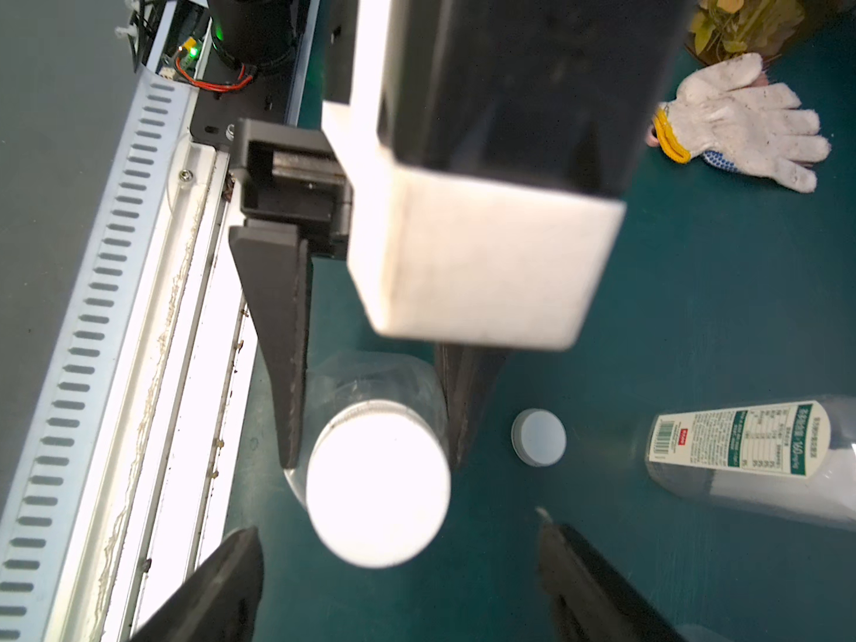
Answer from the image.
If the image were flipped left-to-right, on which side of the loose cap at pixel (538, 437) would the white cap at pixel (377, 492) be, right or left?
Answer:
right
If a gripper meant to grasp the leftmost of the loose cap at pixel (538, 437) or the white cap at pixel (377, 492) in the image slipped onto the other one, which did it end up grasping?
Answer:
the loose cap
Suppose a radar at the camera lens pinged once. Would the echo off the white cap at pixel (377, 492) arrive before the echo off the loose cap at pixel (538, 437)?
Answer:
yes
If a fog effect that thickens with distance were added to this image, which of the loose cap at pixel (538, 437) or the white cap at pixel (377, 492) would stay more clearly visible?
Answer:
the white cap
